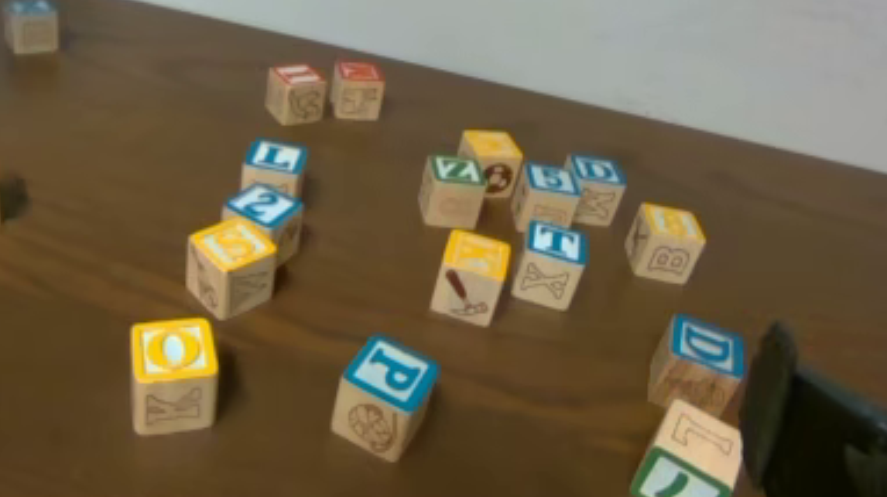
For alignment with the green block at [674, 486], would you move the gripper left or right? right
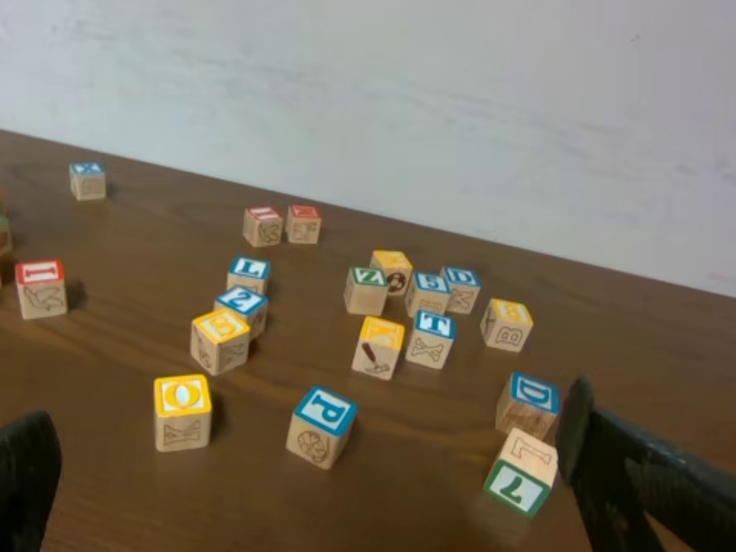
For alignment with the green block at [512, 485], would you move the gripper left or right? right
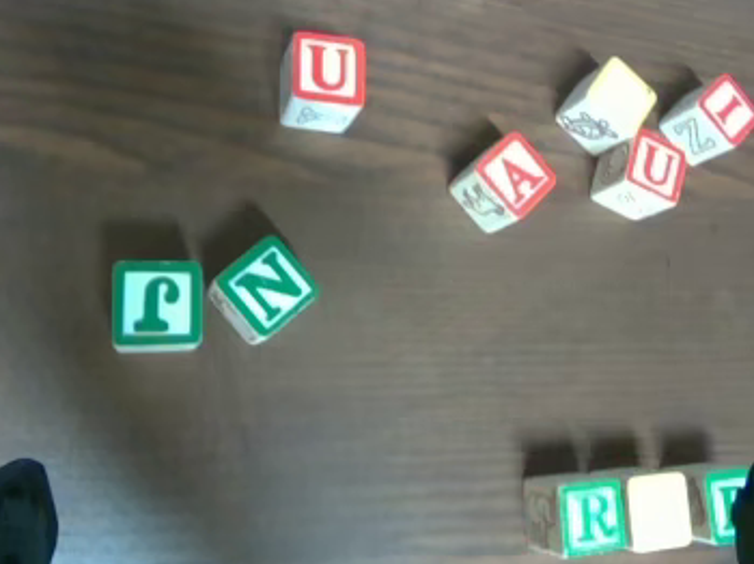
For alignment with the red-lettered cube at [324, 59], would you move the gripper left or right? left
